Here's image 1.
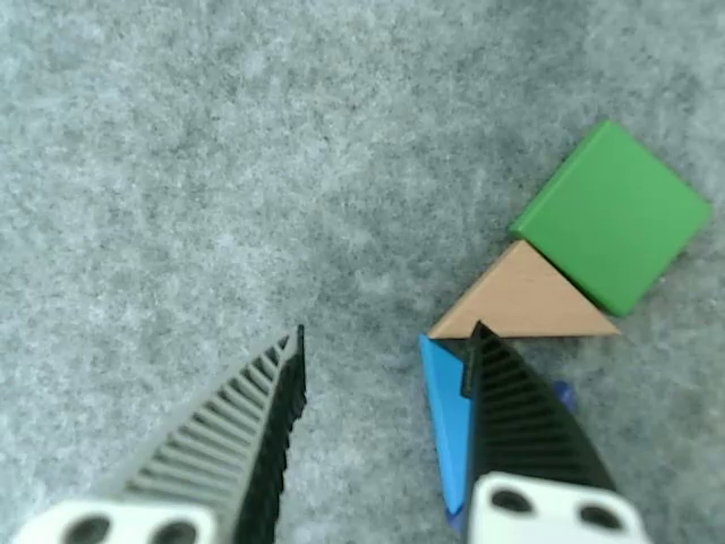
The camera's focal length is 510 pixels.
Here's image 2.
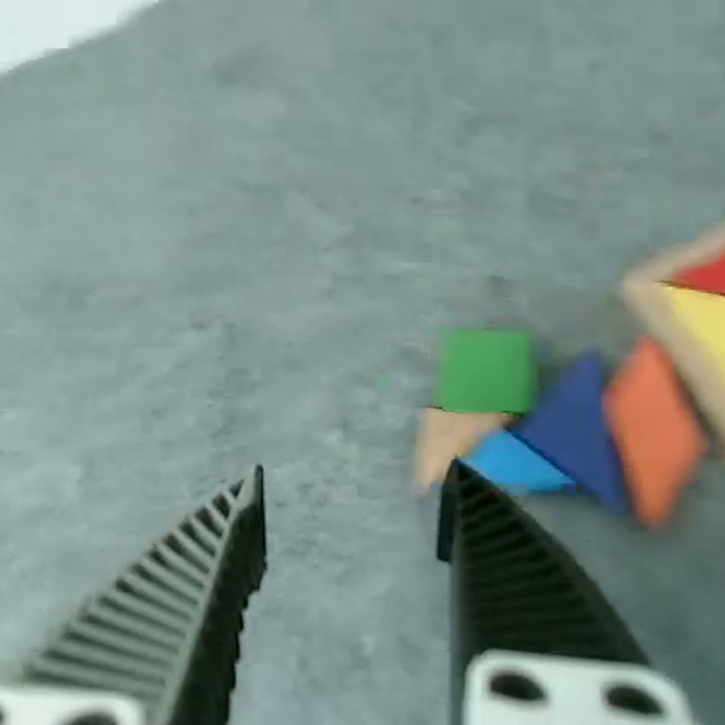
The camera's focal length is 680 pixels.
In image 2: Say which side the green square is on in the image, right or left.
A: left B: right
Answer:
B: right
